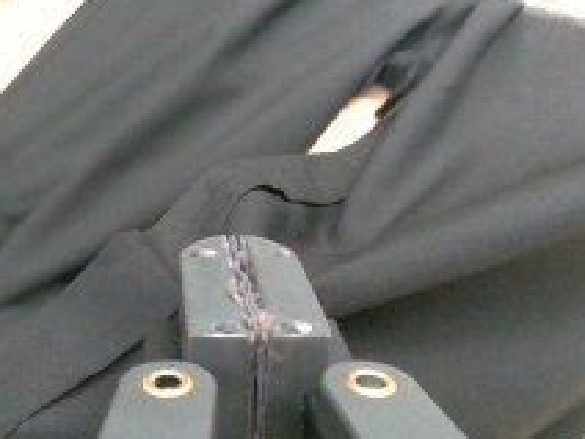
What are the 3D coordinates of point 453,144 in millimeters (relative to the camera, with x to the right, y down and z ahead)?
(81, -38, 335)

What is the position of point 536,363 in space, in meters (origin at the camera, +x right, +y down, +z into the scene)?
(0.096, 0.058, 0.258)

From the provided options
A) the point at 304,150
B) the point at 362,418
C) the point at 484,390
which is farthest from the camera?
the point at 304,150

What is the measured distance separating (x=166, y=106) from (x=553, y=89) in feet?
0.698

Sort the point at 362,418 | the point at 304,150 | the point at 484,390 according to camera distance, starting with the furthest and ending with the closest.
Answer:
the point at 304,150 → the point at 484,390 → the point at 362,418

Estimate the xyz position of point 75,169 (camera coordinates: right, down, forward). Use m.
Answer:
(-0.112, -0.026, 0.299)

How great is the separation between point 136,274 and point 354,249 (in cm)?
10.1

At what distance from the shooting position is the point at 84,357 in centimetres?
24.3

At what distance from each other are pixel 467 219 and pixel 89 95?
21.5 centimetres

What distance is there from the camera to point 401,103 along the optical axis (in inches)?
13.72

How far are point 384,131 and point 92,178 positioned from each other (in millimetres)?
158

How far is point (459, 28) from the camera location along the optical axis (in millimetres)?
377

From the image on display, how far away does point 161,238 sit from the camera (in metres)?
0.281

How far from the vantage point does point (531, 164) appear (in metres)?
0.329

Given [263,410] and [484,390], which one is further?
[484,390]

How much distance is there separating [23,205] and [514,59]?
0.286 meters

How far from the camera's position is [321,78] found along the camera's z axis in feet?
1.155

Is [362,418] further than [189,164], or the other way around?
[189,164]

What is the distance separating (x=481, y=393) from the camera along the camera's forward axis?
0.248m

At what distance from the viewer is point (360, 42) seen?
37.0 centimetres

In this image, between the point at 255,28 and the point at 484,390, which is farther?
the point at 255,28

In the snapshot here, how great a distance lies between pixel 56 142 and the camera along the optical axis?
316 mm

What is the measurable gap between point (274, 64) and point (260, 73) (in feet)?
0.035
